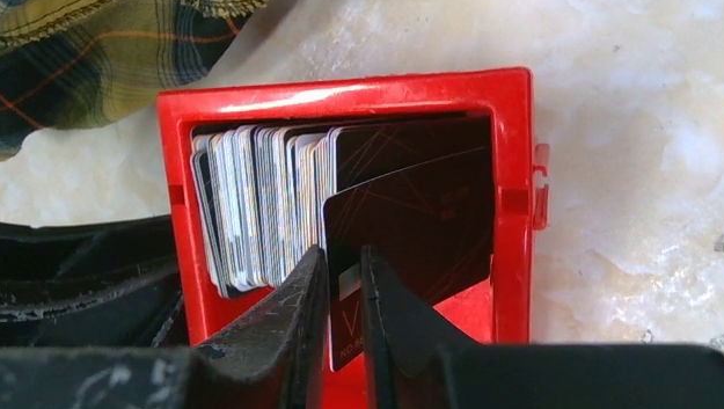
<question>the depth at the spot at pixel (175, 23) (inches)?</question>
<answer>8 in.</answer>
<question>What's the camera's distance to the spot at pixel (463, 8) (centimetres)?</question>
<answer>20 cm.</answer>
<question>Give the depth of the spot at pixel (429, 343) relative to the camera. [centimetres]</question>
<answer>8 cm.</answer>
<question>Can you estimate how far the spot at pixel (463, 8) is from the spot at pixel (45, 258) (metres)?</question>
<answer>0.19 m.</answer>
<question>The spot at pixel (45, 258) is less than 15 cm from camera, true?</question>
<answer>No.</answer>
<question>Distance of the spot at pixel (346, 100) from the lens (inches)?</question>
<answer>6 in.</answer>
